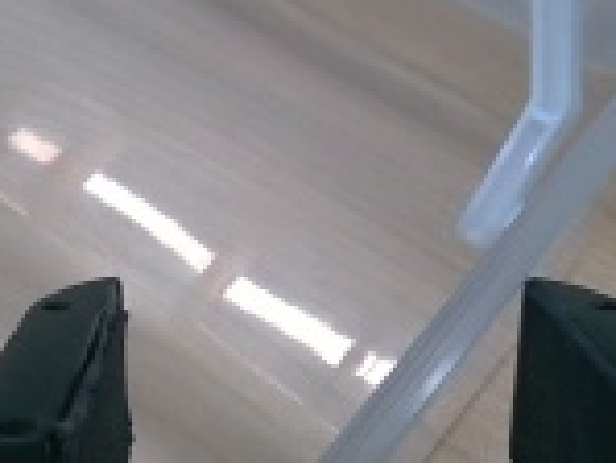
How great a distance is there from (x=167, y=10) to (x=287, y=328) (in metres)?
0.11

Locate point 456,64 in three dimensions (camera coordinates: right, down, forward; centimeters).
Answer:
(4.0, -4.5, 25.3)

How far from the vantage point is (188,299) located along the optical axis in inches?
8.17

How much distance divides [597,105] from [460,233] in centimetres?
5.8

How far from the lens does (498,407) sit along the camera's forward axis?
0.20 m

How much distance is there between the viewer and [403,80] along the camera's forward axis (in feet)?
0.81

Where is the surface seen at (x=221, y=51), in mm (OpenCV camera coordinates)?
(-25, -49, 251)

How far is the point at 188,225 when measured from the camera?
21.9 cm

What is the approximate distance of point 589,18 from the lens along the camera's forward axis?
0.867 feet

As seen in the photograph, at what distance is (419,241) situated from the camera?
220 mm

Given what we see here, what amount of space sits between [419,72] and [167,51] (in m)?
0.07

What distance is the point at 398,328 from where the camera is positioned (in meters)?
0.21

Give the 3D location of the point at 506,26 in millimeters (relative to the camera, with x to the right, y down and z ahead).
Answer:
(55, -57, 262)

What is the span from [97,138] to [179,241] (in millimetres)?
39

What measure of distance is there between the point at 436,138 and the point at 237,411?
0.09 m

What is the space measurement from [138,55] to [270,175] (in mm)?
55

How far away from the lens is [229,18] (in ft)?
0.85

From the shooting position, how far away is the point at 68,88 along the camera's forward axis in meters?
0.24
